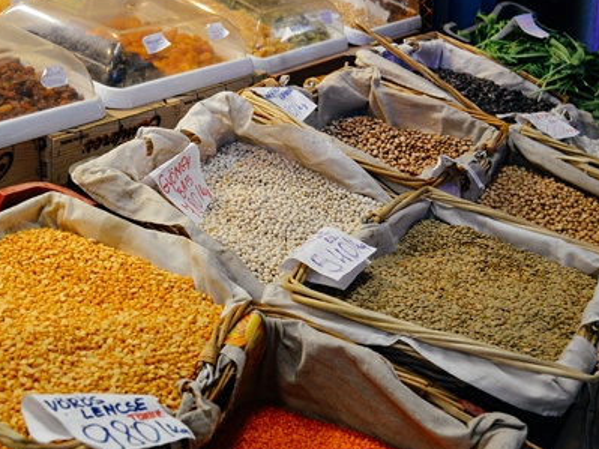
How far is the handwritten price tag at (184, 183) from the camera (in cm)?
220.3
